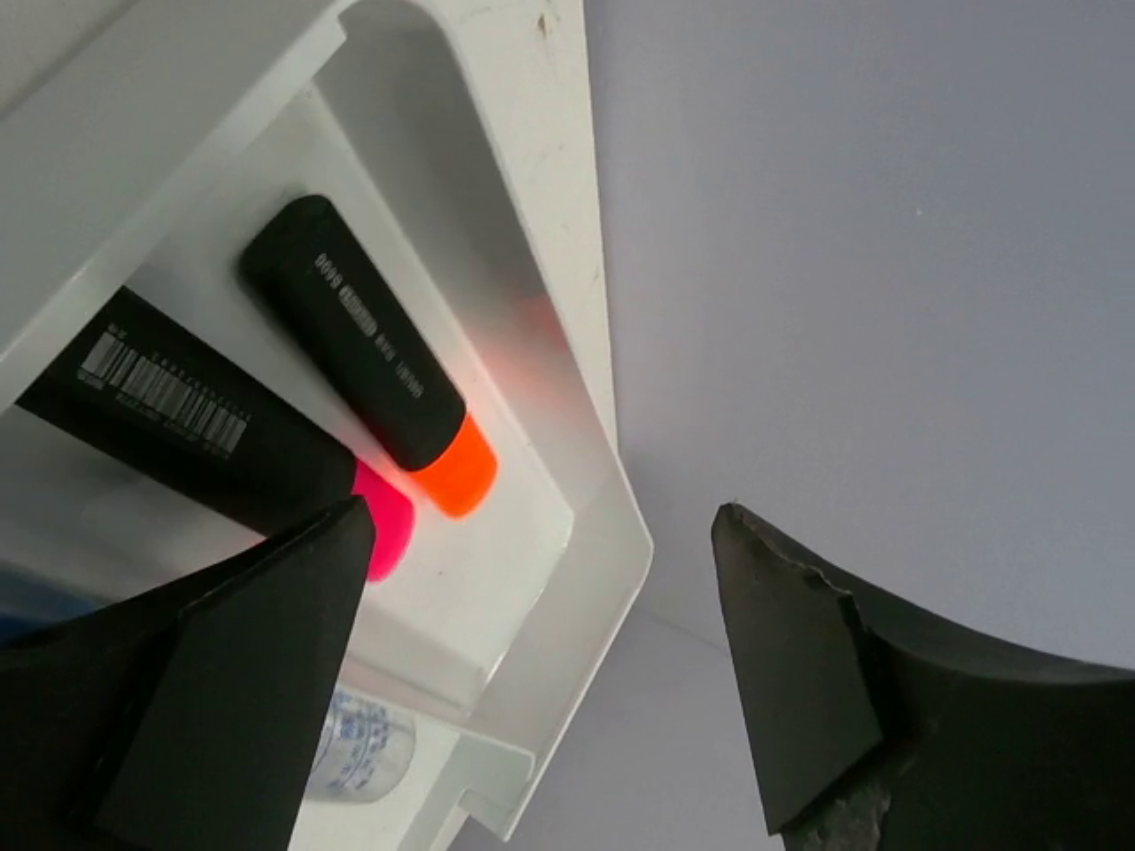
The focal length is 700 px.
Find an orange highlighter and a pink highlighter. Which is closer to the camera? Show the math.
Orange highlighter: at (383, 364), depth ~ 15.7 cm
Pink highlighter: at (195, 435), depth ~ 12.2 cm
Compare the depths: 12.2 < 15.7
Answer: pink highlighter
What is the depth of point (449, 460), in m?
0.19
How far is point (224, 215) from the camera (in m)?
0.13
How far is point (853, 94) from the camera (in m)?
0.19
